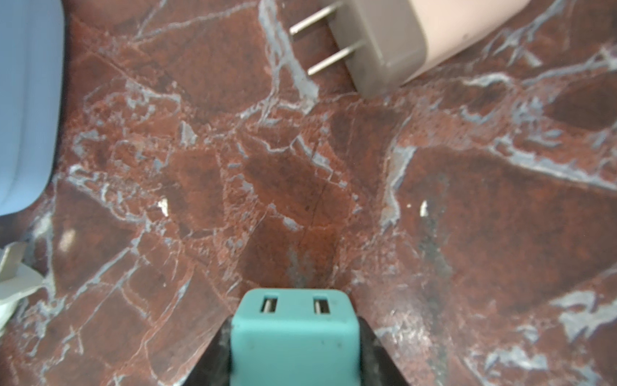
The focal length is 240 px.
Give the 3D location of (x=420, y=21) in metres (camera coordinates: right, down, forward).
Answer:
(0.029, -0.042, 0.065)

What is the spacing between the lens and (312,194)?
0.096m

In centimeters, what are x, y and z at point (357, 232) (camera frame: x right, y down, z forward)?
(1.9, 1.4, 9.7)

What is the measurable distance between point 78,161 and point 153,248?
4.6 centimetres

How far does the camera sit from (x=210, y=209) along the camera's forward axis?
9.6cm

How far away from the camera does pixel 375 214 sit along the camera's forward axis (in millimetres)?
97

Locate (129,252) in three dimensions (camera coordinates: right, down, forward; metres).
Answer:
(-0.076, 0.024, 0.098)

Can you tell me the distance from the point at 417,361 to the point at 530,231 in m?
0.063

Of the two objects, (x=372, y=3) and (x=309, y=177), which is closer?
(x=372, y=3)

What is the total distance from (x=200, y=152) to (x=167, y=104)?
0.022 meters

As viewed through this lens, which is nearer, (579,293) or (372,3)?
(372,3)

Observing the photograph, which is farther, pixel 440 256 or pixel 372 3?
pixel 440 256

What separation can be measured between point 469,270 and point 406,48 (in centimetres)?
7.9

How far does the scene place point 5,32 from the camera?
0.226 ft

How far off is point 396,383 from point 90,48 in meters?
0.151

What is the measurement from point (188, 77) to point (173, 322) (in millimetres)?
95

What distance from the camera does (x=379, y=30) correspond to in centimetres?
6.7

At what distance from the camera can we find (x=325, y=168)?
0.095m

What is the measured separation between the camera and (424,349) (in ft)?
0.332

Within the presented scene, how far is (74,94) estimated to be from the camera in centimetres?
9.2

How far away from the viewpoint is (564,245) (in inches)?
3.84
